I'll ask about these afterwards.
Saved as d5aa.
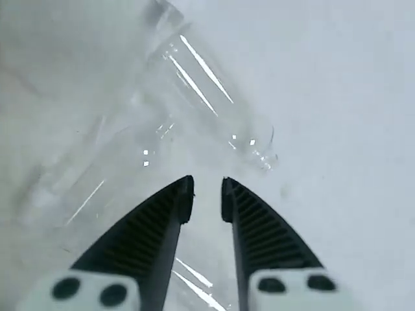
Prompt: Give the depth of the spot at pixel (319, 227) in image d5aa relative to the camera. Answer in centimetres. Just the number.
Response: 24.5

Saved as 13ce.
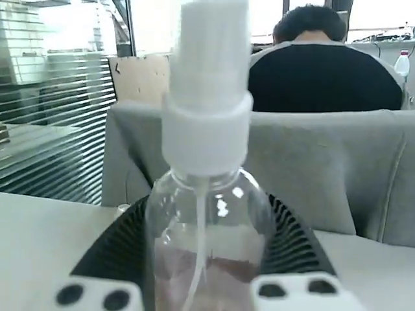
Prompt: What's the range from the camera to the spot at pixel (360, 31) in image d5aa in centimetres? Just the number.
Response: 21.7

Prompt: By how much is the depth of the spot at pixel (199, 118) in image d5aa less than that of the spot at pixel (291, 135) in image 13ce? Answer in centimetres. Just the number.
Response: 17.8

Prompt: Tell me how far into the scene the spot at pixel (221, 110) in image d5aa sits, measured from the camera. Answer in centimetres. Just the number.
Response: 21.7

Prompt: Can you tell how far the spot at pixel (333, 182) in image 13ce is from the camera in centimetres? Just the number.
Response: 40.0

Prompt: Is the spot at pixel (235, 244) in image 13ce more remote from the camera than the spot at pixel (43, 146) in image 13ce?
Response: Nope

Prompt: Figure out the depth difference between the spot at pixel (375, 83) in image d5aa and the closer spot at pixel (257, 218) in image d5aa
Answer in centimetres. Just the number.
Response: 11.7

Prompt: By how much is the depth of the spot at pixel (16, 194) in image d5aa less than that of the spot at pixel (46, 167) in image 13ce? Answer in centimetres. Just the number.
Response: 79.1

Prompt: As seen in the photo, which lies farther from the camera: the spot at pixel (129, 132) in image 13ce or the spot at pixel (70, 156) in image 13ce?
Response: spot at pixel (70, 156) in image 13ce

